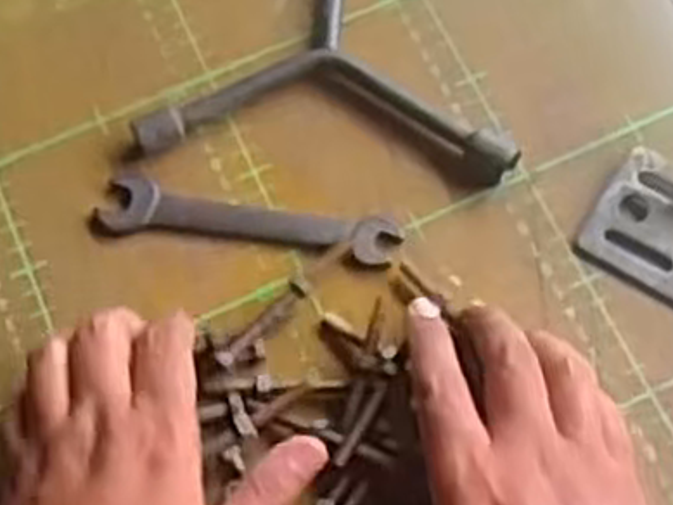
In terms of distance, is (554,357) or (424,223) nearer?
(554,357)

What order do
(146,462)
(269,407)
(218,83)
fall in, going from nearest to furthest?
1. (146,462)
2. (269,407)
3. (218,83)

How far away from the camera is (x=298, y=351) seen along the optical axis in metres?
0.51

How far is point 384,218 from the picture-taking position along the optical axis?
0.53 m

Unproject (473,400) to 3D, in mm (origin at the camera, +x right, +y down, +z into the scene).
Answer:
(48, 52, 460)

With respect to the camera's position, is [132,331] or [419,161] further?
[419,161]

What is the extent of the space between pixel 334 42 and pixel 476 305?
132 mm

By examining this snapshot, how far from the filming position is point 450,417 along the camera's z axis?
45.0 centimetres

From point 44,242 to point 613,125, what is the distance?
0.24 metres

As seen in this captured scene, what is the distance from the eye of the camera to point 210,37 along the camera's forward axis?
56.5 centimetres

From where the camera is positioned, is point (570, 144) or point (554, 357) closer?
point (554, 357)

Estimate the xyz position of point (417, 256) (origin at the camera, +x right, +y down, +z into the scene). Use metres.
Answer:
(0.032, 0.002, 0.521)

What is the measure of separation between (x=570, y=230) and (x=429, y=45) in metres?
0.10

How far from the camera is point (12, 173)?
546 millimetres

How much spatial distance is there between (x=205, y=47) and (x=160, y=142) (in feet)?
0.17

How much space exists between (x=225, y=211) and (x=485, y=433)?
0.15m

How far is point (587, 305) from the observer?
0.51 metres

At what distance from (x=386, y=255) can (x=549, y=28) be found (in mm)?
127

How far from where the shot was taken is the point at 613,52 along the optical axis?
552mm

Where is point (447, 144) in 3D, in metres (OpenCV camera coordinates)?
(0.045, -0.044, 0.528)

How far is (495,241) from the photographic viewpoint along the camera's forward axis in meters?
0.52

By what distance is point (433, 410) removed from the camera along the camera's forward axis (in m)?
0.45

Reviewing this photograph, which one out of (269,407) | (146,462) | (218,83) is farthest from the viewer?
(218,83)
